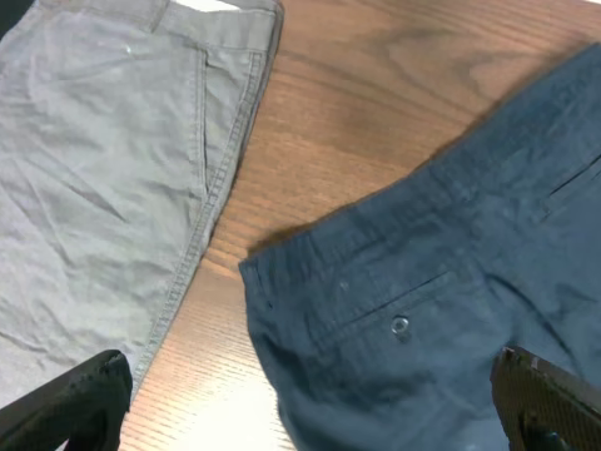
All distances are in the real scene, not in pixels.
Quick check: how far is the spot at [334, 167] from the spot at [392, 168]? approx. 2.2 inches
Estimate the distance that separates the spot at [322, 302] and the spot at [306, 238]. approx. 2.3 inches
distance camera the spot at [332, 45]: approx. 15.8 inches
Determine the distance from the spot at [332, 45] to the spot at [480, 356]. approx. 12.6 inches
